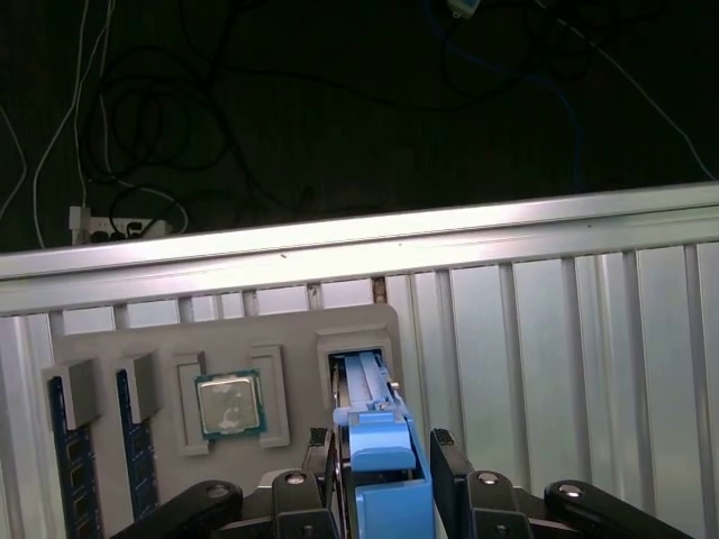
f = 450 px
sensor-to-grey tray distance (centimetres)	26.3
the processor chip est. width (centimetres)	3.5
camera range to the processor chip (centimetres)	25.3
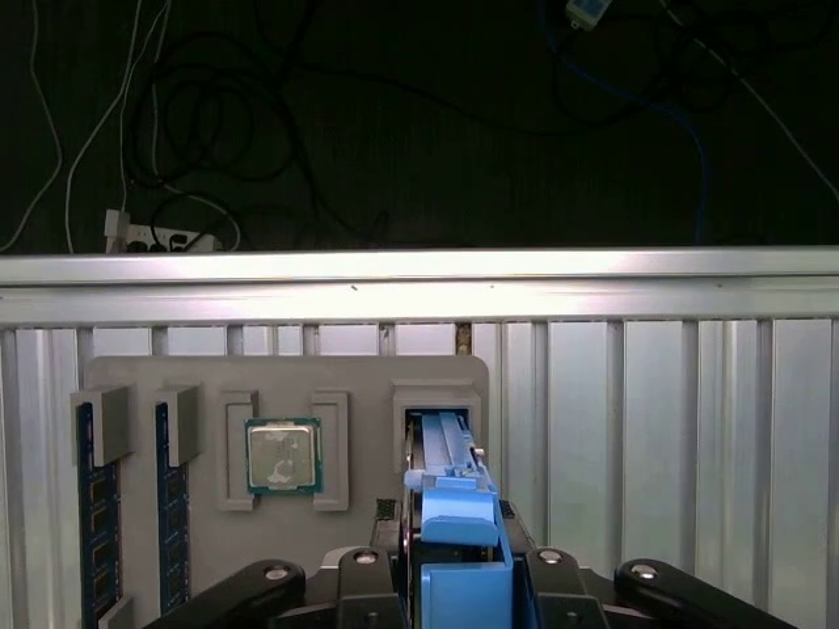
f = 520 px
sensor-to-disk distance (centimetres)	17.4
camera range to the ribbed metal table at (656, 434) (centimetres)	27.4
